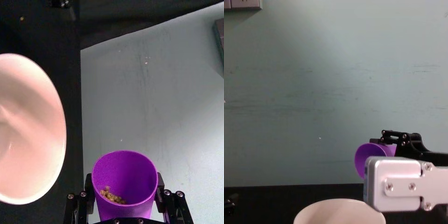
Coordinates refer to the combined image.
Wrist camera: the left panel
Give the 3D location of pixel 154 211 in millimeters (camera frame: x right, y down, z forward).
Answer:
(150, 354, 648)

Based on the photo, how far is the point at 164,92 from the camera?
745 mm

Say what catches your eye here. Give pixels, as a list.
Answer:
- mung beans (111,195)

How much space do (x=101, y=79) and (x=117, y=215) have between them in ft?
2.435

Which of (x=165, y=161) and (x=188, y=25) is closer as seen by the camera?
(x=165, y=161)

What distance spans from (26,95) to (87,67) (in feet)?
2.232

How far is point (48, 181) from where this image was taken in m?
0.188

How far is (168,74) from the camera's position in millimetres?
760

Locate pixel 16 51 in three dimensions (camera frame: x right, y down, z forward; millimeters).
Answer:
(-154, -98, 292)

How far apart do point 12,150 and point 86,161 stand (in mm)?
559

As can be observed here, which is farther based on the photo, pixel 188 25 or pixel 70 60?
pixel 188 25

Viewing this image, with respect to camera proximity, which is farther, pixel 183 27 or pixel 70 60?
pixel 183 27

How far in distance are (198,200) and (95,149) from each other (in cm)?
41.7

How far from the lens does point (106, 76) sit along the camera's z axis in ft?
2.722

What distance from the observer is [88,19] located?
2.543 ft

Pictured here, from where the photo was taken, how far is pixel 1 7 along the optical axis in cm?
27.6

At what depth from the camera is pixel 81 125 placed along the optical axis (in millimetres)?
465

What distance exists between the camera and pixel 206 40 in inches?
29.78
